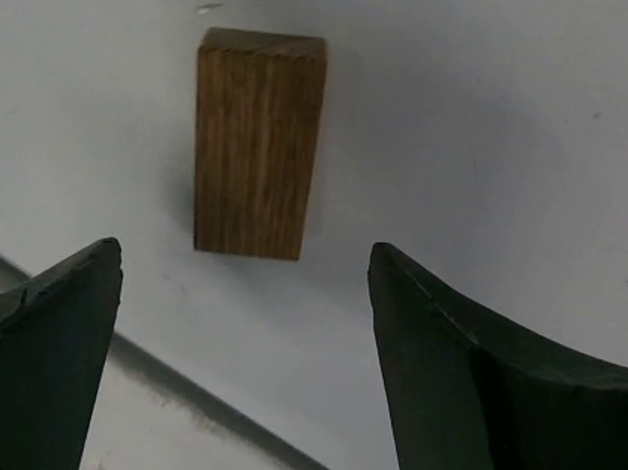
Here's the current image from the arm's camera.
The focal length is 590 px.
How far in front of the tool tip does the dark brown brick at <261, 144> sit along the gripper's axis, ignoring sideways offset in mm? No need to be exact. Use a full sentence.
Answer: Counting only the direction the gripper points, the dark brown brick at <261, 144> is ahead of the jaw tips by 18 mm.
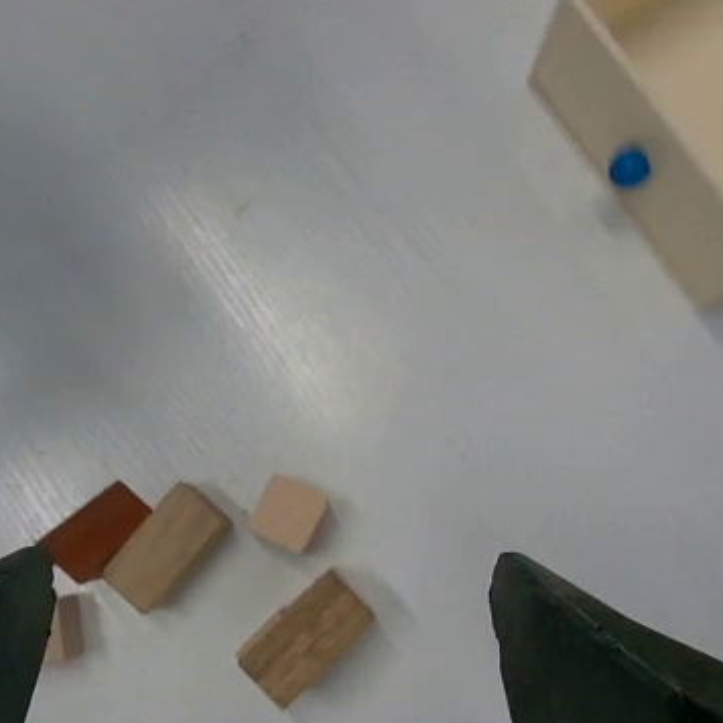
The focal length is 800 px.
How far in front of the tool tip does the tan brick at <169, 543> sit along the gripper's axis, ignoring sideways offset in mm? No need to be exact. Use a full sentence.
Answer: Counting only the direction the gripper points, the tan brick at <169, 543> is ahead of the jaw tips by 134 mm.
